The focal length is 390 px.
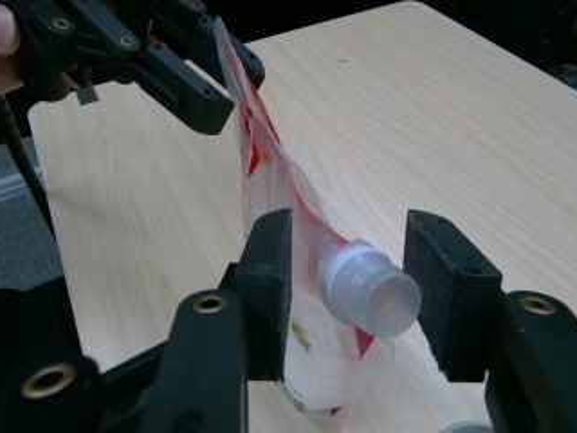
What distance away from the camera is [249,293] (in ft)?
0.236

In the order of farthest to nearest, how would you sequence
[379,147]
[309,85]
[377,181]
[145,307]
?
[309,85] > [379,147] > [377,181] > [145,307]

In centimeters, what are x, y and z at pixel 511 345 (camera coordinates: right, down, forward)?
(3.7, 2.1, 6.2)

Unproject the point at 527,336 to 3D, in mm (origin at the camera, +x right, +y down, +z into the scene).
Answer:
(37, 19, 58)

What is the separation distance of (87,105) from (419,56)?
0.426 meters

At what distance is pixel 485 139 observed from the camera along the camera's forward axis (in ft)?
1.352

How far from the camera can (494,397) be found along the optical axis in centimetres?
6.9

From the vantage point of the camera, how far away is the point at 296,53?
0.534 m

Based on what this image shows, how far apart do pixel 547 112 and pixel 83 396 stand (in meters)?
0.528

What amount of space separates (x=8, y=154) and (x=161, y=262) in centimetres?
130.1

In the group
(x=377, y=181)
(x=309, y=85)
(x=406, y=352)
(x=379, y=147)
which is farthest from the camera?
(x=309, y=85)

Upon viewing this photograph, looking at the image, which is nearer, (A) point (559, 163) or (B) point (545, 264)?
(B) point (545, 264)

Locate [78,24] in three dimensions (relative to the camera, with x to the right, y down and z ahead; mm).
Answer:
(-83, -76, 160)

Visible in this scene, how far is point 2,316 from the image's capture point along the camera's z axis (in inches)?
15.18

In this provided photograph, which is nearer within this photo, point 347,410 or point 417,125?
point 347,410

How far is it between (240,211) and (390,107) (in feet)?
0.732

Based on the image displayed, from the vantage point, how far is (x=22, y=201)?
3.961 ft

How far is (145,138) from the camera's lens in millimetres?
433

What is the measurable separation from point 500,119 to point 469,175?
108mm

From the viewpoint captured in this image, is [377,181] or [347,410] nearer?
[347,410]

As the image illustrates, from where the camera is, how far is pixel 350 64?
51.3 centimetres

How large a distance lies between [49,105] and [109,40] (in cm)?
38.5

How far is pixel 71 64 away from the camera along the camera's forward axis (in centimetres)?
15.9
